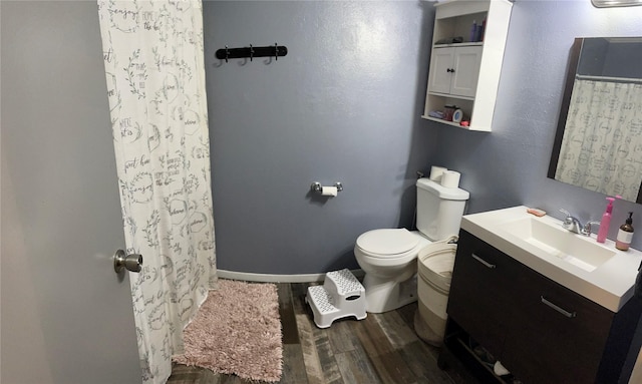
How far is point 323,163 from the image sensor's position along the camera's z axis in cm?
261

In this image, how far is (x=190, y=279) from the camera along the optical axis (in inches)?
89.5

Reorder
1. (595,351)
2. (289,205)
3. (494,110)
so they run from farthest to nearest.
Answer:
(289,205)
(494,110)
(595,351)

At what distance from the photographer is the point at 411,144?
2.74 m

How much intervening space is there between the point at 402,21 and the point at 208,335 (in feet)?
7.76

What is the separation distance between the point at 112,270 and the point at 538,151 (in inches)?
81.6

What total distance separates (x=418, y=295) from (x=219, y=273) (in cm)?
150

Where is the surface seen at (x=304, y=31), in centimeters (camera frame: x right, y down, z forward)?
(-11, -103, 234)

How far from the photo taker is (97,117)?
0.86 metres

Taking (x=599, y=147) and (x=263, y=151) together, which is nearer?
(x=599, y=147)

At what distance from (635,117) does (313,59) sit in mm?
1721

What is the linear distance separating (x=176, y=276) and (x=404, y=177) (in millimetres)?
1755

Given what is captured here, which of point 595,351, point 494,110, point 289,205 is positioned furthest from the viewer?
point 289,205

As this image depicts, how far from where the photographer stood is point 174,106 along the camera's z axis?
1.93 m

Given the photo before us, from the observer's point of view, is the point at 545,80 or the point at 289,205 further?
the point at 289,205

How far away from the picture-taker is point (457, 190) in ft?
8.20

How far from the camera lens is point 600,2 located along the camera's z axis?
1637mm

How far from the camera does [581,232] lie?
1755 millimetres

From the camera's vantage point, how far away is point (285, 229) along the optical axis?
2717 millimetres

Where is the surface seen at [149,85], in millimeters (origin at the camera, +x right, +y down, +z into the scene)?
(-785, -488, 1667)

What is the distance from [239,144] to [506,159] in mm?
1721

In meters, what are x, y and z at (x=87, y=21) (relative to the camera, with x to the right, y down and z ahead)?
(-0.52, -0.38, 0.81)

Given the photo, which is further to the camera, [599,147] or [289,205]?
[289,205]
